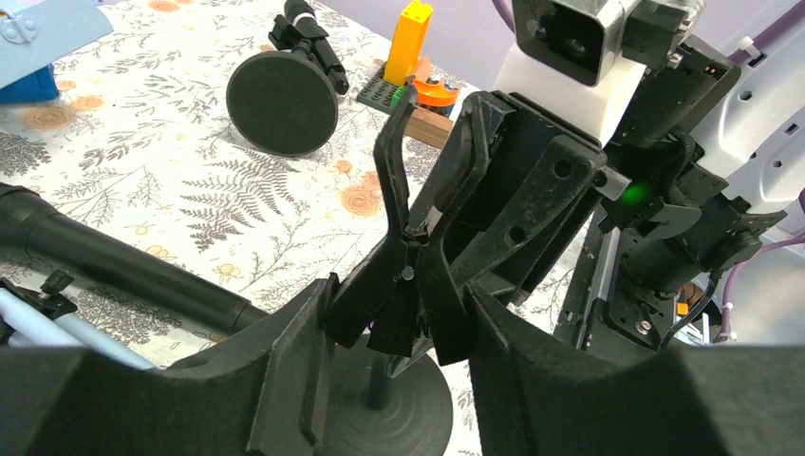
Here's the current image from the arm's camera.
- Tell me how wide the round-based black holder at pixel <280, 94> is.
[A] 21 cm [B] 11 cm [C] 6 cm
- B
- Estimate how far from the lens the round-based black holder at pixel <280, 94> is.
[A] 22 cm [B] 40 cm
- B
